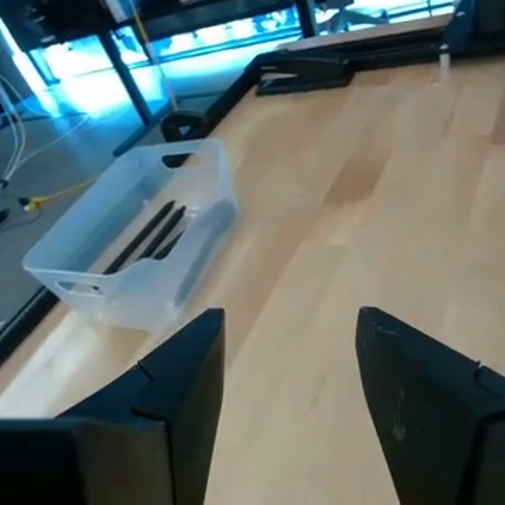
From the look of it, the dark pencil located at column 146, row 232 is 51 cm from the camera.
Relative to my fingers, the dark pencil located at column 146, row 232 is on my left.
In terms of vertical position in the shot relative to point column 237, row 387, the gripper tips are further up.
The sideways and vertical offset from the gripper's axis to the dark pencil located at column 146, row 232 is 13 cm to the left and 9 cm down.
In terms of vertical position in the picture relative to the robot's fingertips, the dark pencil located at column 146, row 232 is further up.
